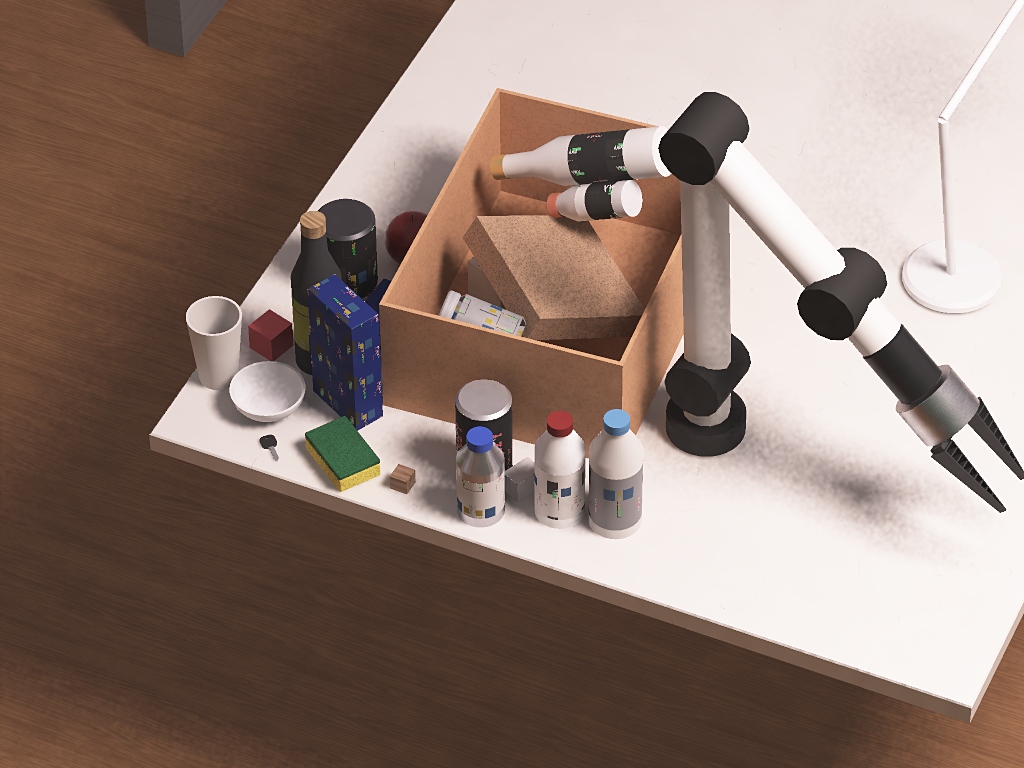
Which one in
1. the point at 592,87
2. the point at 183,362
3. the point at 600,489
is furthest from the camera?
the point at 183,362

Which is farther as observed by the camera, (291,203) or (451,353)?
(291,203)

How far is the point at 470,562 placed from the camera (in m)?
5.739

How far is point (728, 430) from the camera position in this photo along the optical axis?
5.028m

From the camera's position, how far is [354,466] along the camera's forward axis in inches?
196.91

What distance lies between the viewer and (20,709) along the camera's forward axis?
219.10 inches

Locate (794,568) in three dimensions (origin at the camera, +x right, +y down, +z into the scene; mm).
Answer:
(325, 212, 4923)

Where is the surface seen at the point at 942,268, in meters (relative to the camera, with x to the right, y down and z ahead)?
(0.527, -0.141, 5.239)

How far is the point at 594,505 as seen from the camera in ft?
16.182

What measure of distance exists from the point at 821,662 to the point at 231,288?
5.065 ft

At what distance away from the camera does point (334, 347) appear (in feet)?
16.458

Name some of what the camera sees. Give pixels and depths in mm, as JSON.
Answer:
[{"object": "bowl", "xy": [267, 391], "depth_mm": 5120}, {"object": "cup", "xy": [215, 339], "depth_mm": 5053}]

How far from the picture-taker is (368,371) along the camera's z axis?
197.77 inches

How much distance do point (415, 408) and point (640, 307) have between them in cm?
29.7

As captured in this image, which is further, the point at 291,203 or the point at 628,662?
the point at 291,203

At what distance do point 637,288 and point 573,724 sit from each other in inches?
25.14

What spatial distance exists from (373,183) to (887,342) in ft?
2.868

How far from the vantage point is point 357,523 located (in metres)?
5.789
